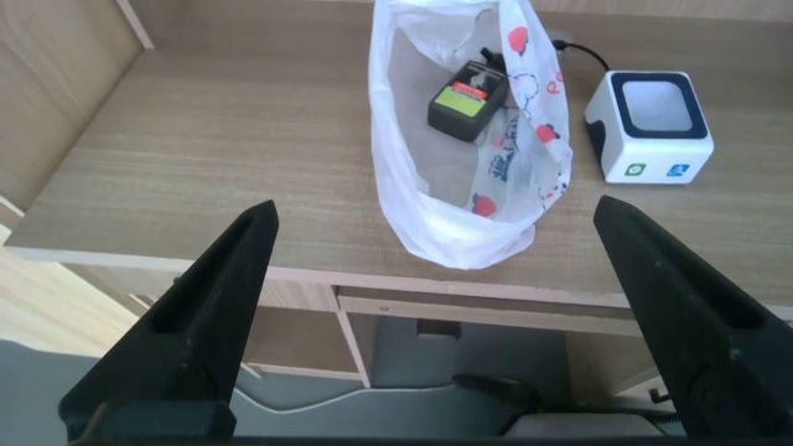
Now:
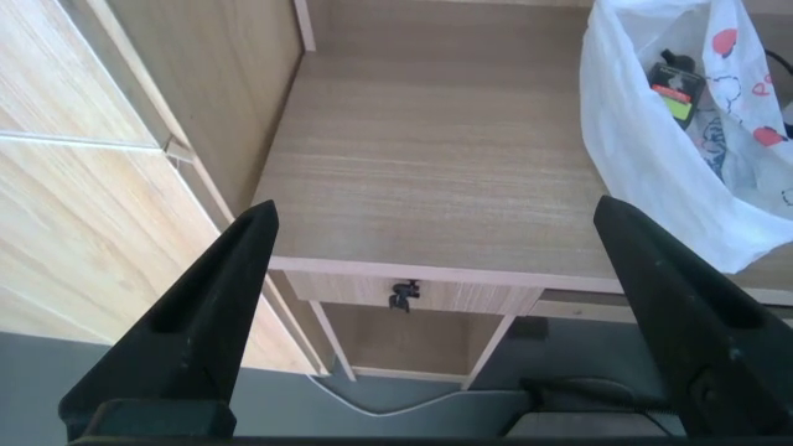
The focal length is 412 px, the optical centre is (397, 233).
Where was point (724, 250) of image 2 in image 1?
[437, 245]
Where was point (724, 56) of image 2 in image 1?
[520, 54]
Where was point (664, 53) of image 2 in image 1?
[483, 51]
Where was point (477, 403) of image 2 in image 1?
[382, 401]
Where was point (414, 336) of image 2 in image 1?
[314, 333]
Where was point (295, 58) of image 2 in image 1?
[130, 56]
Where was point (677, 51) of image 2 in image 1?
[493, 49]
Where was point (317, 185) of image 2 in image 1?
[107, 180]
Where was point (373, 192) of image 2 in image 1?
[158, 187]
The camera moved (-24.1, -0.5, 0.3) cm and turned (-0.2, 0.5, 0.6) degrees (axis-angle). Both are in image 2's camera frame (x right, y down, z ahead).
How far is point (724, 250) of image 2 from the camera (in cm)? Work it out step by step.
Match in image 1: (437, 245)
Lens distortion: small
Corrected for the turn = (437, 245) rotated by (0.2, -0.5, -0.6) degrees = (433, 243)
Disparity in x = 433 - 724 = -291 px
Pixels from centre = 433 - 397 = 36 px
Depth = (focal length * move right - pixels from centre * move ahead) / disparity = (412 * (-24.1) - 36 * 0.3) / (-291) = (-9929.2 - 10.8) / (-291) = -9940 / (-291) = 34.2 cm
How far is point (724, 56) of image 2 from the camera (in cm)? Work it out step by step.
Match in image 1: (520, 54)
Lens distortion: small
Corrected for the turn = (520, 54) rotated by (0.2, -0.5, -0.6) degrees = (514, 51)
Disparity in x = 514 - 724 = -210 px
Pixels from centre = 514 - 397 = 117 px
Depth = (focal length * move right - pixels from centre * move ahead) / disparity = (412 * (-24.1) - 117 * 0.3) / (-210) = (-9929.2 - 35.1) / (-210) = -9964.3 / (-210) = 47.4 cm
